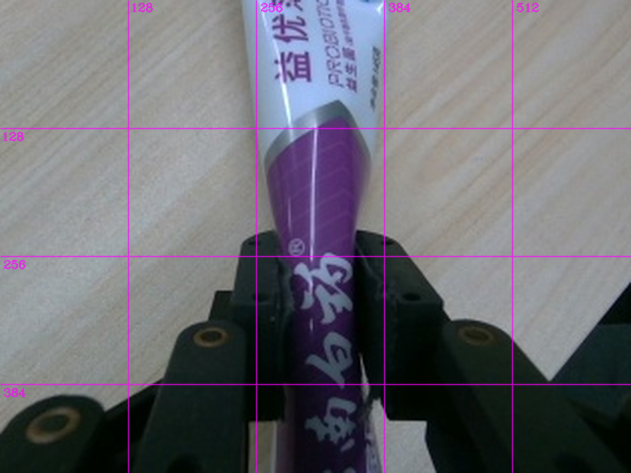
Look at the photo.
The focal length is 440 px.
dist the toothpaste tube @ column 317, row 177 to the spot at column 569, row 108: 95 mm
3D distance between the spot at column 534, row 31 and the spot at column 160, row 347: 144 mm
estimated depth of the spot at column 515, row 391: 58 mm
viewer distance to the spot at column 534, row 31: 138 mm
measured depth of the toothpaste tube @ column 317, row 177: 88 mm
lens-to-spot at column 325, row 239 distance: 87 mm
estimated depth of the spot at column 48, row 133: 110 mm
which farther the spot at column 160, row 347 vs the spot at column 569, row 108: the spot at column 569, row 108
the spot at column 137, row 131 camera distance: 114 mm
